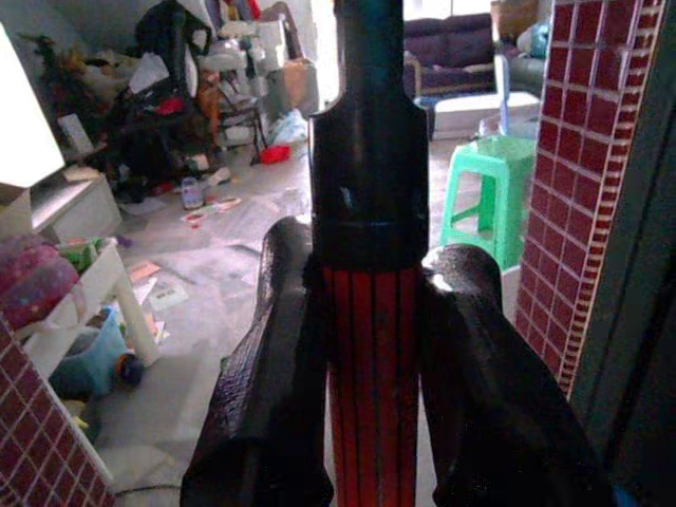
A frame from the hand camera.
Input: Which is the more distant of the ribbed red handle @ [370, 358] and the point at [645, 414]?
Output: I think the point at [645, 414].
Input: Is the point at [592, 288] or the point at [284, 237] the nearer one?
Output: I'd say the point at [284, 237].
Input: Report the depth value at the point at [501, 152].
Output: Approximately 52.8 inches.
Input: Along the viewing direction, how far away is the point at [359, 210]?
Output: It's roughly 2.9 inches from the lens.
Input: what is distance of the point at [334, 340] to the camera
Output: It's roughly 3.5 inches from the lens.
